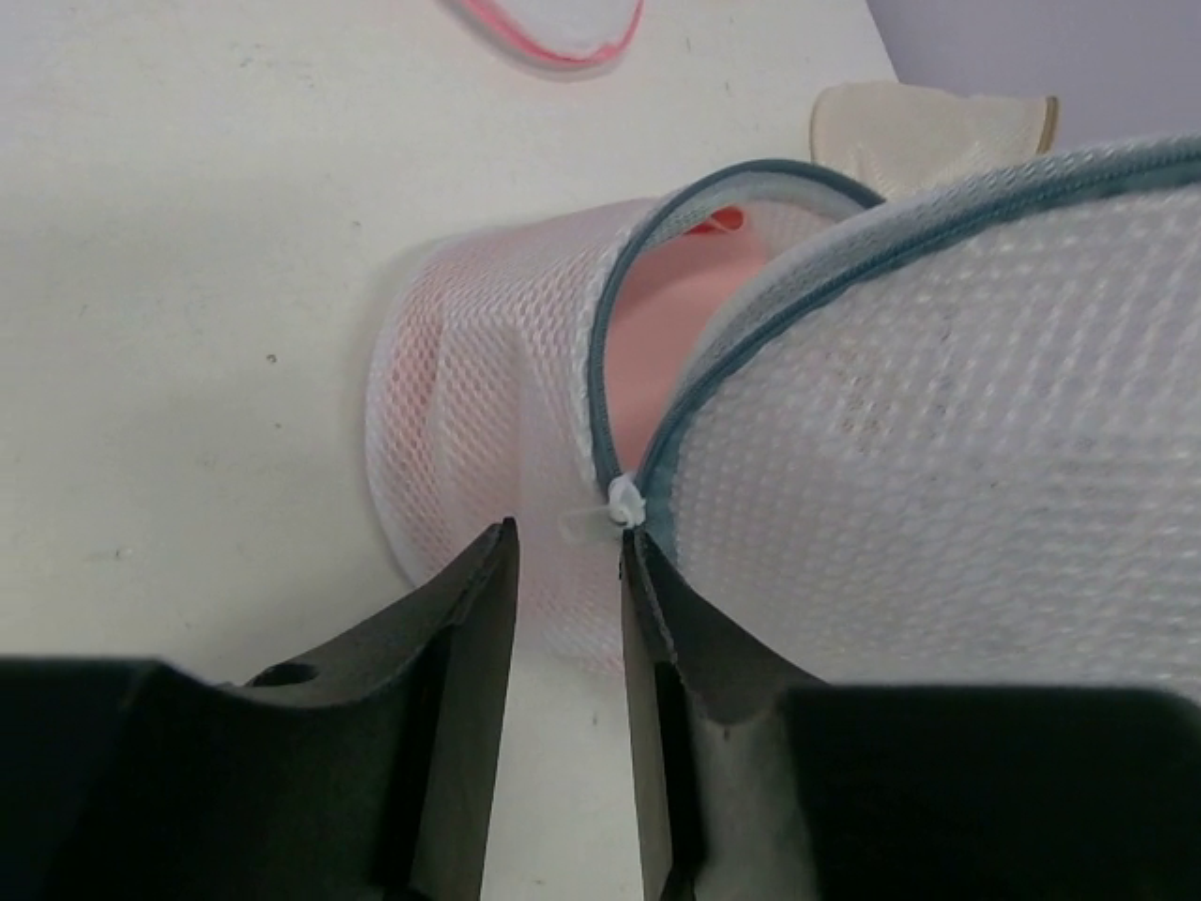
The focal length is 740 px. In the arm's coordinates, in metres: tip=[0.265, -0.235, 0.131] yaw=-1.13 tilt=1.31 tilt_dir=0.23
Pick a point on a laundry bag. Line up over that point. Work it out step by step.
Laundry bag: pixel (914, 458)
Where the gripper would land: (351, 609)
Error right in the image ≈ 0.028 m
Error up in the image ≈ 0.008 m
Image right, in the arm's axes = (cos(yaw), sin(yaw)) = (cos(-1.13), sin(-1.13)) = (0.427, -0.904)
Image up, in the arm's axes = (-sin(yaw), cos(yaw)) = (0.904, 0.427)
Move = error right × image right + error up × image up = 0.028 × (0.427, -0.904) + 0.008 × (0.904, 0.427) = (0.019, -0.022) m
Goal = tip + move = (0.265, -0.235) + (0.019, -0.022) = (0.284, -0.257) m
Length of the move = √(0.019² + (-0.022)²) = 0.029 m
Lined up before the move (within 0.02 m)? 0.029 ≥ 0.02, so no
